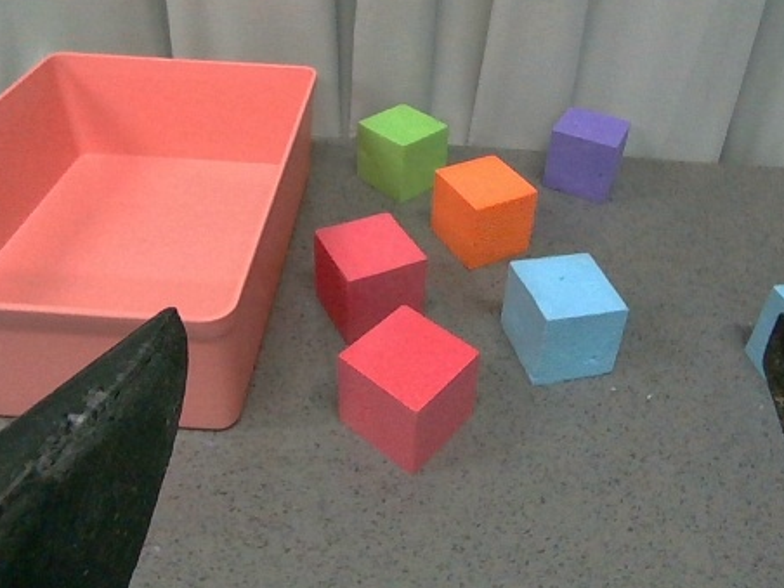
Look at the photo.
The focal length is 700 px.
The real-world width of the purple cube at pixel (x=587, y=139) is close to 2.5 inches.
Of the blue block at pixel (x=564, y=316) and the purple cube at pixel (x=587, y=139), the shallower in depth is the blue block.
